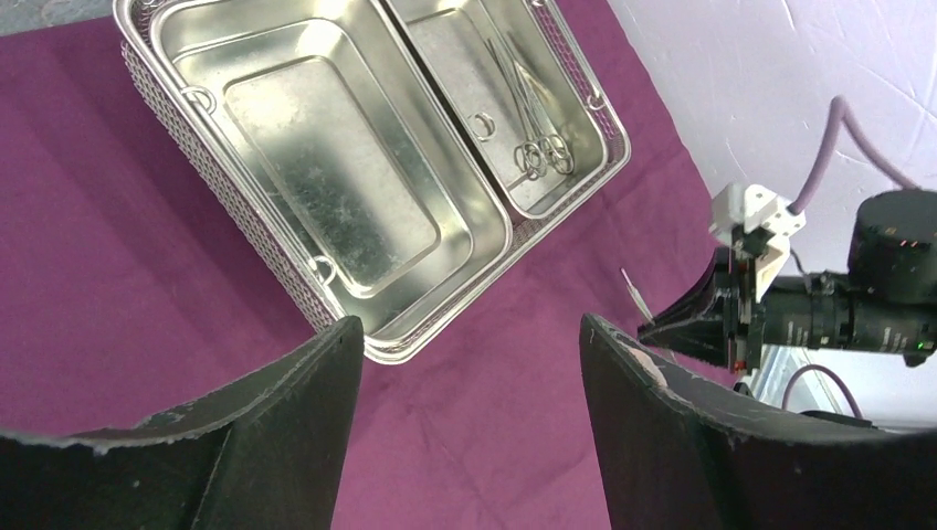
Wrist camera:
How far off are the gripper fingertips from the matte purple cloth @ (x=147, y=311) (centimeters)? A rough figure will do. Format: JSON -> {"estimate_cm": 22}
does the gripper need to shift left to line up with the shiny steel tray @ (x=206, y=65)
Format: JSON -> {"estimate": true}
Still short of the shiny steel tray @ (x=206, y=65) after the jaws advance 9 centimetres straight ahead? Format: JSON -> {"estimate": true}
